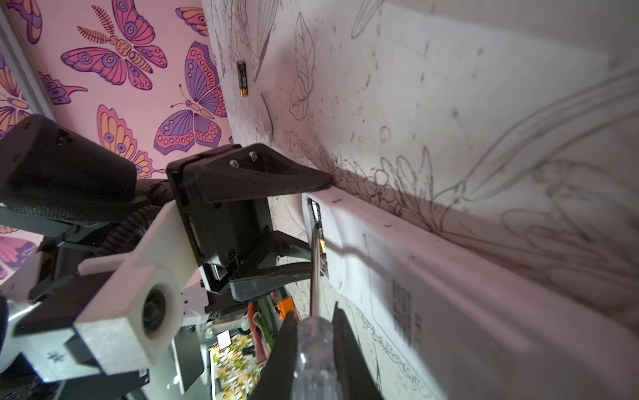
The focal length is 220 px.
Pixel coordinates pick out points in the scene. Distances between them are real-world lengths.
(1) Can you measure point column 52, row 369 to point column 323, row 219?
Solution: 12.6 centimetres
(2) How far is point column 461, row 207 from me, looking through this camera?
Solution: 7.1 centimetres
(3) Where along the depth axis is point column 85, row 62, counting from the camera?
Solution: 52.6 centimetres
